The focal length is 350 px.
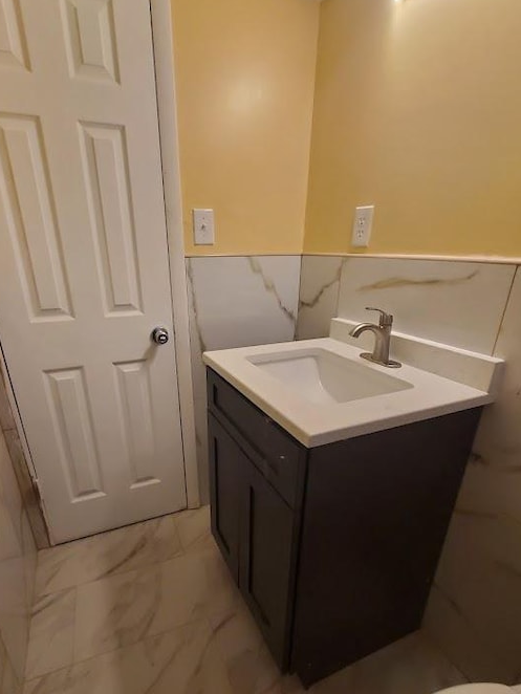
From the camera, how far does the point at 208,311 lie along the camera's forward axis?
143 cm

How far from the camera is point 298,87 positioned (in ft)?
4.64

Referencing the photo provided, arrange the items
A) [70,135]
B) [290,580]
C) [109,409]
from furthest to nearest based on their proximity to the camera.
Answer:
[109,409] > [70,135] > [290,580]

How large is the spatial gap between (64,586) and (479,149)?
1878mm

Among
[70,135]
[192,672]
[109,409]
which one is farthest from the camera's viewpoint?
[109,409]

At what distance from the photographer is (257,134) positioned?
1381 mm

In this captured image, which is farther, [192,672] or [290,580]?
[192,672]

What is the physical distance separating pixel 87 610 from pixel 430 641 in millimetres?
1163

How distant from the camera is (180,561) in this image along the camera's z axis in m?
1.31

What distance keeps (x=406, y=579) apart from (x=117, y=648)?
92cm

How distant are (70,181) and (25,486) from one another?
1.12m

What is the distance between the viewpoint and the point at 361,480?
2.47ft

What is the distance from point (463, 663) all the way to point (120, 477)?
135 centimetres

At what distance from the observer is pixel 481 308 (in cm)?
92

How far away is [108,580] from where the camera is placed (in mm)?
1217

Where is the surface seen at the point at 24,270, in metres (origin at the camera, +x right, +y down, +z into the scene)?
(-0.78, -0.24, 1.14)

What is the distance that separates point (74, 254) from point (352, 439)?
3.50ft

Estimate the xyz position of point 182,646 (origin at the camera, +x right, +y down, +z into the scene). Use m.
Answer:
(-0.25, 0.97, 1.00)

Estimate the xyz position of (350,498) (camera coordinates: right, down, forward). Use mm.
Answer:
(197, 342, 755)

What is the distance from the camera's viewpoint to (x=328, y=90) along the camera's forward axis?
53.9 inches

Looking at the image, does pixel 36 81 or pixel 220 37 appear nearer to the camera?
pixel 36 81

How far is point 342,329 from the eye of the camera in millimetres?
1336

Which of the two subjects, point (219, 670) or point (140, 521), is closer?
point (219, 670)
